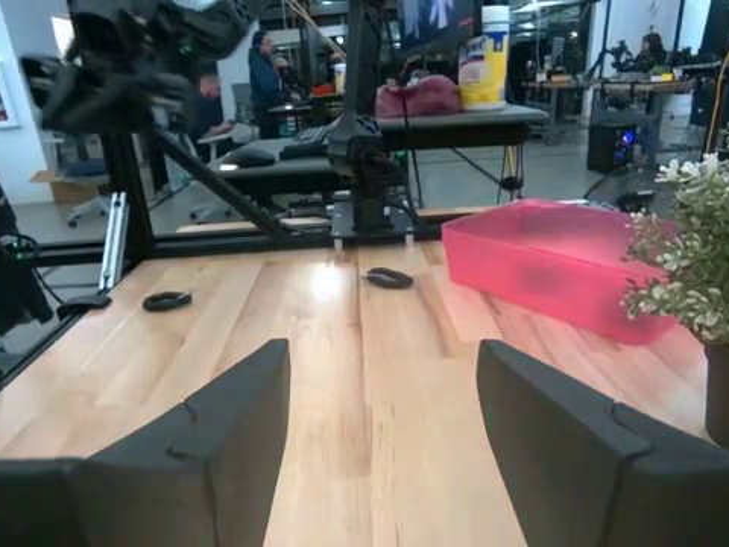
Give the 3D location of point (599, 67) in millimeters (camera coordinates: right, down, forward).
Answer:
(2110, -1856, 4534)

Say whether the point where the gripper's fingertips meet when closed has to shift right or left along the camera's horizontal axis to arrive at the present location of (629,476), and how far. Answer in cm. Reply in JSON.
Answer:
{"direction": "right", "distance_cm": 2.7}

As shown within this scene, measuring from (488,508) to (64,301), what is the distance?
0.56m

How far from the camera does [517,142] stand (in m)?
1.06

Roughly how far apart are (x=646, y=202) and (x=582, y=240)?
2.32 metres

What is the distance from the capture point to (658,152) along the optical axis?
4414mm

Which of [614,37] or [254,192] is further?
[614,37]

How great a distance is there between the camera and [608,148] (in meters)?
4.49

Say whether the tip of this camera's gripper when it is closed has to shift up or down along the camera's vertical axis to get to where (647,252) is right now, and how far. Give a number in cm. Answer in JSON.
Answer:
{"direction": "up", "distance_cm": 3.2}

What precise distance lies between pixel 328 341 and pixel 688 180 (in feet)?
1.05

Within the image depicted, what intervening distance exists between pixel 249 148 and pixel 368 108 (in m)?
0.62

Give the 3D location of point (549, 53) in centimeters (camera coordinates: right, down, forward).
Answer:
(168.8, -201.6, 460.2)

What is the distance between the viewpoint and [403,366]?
43.8 centimetres

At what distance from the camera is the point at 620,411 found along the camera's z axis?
0.242ft

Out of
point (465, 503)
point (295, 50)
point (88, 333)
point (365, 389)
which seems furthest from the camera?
point (295, 50)

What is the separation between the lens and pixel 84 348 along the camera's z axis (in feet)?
1.64

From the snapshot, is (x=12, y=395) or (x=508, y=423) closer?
(x=508, y=423)

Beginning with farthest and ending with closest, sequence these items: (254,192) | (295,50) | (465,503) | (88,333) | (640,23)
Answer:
(640,23) → (295,50) → (254,192) → (88,333) → (465,503)

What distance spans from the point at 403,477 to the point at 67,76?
46.5 centimetres

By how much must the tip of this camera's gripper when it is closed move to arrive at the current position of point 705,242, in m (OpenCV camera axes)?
(0.176, -0.036, 0.160)

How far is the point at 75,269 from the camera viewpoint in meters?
0.76

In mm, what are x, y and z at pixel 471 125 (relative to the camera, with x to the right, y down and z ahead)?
(219, -305, 1027)

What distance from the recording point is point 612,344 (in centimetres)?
45.4

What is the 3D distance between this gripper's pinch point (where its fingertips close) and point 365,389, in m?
0.31

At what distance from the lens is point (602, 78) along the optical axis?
449.5 cm

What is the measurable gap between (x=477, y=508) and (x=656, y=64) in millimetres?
5190

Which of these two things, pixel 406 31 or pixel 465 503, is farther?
pixel 406 31
